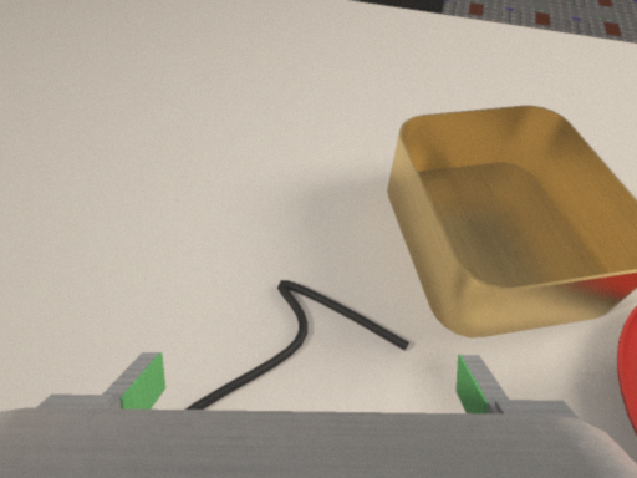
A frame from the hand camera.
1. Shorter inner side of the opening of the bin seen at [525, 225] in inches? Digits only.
5.0
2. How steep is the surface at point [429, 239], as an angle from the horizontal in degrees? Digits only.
90
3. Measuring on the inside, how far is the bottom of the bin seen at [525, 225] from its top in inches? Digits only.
2.2
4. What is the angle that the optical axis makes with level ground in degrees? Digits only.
52
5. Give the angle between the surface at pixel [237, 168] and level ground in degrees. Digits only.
0
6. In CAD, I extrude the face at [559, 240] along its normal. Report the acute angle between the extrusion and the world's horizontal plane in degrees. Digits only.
90
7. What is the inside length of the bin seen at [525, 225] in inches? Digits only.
5.9
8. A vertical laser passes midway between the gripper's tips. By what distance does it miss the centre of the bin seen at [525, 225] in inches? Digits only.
8.0
